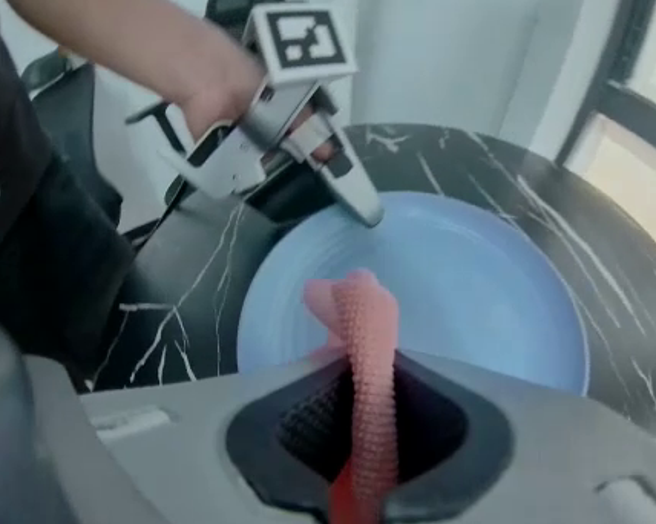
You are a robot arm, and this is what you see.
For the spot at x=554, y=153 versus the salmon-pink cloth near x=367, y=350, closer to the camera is the salmon-pink cloth near x=367, y=350.
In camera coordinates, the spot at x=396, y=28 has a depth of 21 in.
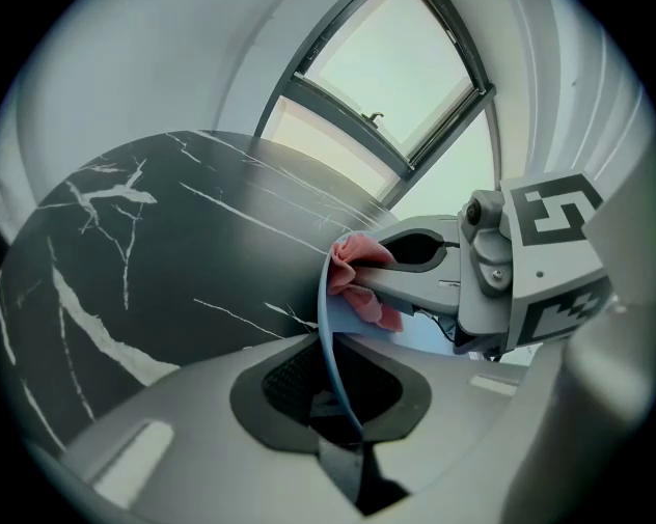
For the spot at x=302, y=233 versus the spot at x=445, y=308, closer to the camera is the spot at x=445, y=308.
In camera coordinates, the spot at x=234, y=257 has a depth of 4 in.
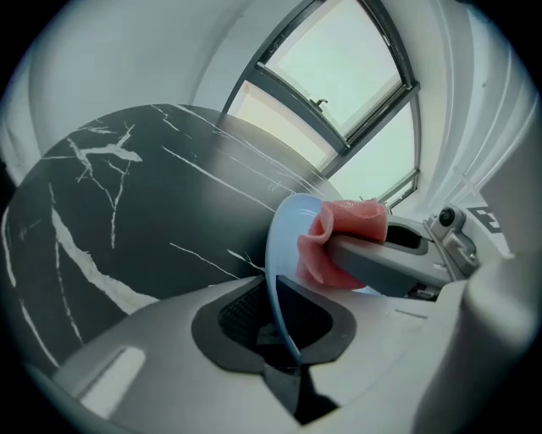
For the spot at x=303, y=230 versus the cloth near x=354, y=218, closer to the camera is the cloth near x=354, y=218.
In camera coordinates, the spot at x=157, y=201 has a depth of 4 in.
